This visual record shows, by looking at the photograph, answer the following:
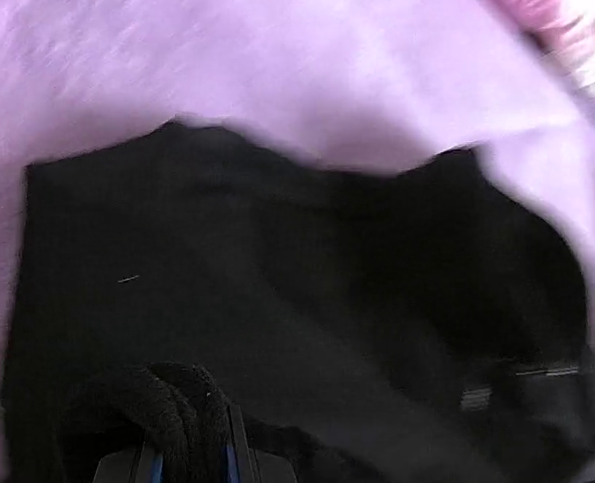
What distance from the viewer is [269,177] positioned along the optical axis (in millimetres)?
241

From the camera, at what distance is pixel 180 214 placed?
0.19 metres

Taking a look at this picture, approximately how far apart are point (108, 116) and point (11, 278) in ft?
0.32

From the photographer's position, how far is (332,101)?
295mm

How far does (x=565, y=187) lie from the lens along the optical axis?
458 millimetres

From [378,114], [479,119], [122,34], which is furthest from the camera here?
[479,119]

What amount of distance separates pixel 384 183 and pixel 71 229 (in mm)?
180

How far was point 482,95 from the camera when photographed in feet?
1.34

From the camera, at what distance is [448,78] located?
38.4cm

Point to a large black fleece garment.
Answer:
(272, 293)

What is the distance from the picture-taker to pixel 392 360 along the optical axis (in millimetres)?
240

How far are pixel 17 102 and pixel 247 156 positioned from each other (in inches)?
4.88

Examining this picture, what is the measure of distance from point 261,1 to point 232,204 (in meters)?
0.17

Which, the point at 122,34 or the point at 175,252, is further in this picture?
the point at 122,34

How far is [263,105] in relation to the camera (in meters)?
0.26

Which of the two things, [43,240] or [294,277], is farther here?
[294,277]

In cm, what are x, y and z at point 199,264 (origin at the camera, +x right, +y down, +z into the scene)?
(-4.2, 1.0, 19.1)

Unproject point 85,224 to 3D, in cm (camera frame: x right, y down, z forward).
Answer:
(-8.8, -0.9, 17.5)
